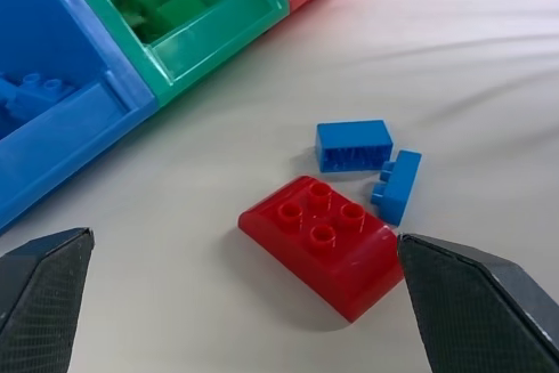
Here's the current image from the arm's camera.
Input: In terms of actual physical length, which is longer, the red block at (322, 234) or the blue block at (347, 145)?
Output: red block
Input: where is the blue block at (347, 145) relative to the green block at (205, 11) in camera left/right, up/down, forward/back terms? Use millimetres.
Output: right by 65, down by 84, back by 49
Input: The green block at (205, 11) stays put; to reach it, must the red block at (322, 234) move farther from the camera or closer to it?
Output: farther
Input: Seen in the photo, is the green block at (205, 11) positioned left or right of the red block at (322, 234)?
Output: left
Input: Should the green block at (205, 11) go down or up in the frame in order to reach the red block at (322, 234)?
Output: down
